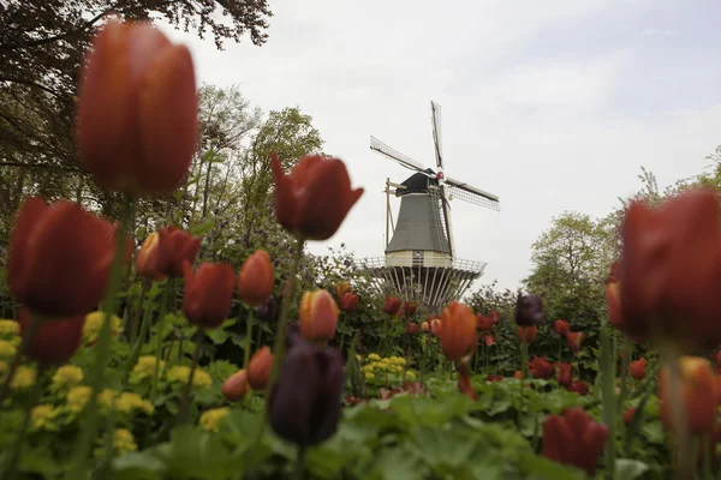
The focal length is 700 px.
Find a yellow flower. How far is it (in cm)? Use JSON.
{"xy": [185, 376], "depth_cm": 100.7}
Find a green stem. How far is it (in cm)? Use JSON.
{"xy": [280, 333], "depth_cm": 76.0}
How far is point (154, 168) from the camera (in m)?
0.646
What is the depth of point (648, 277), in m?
0.624
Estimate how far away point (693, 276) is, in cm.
61.2
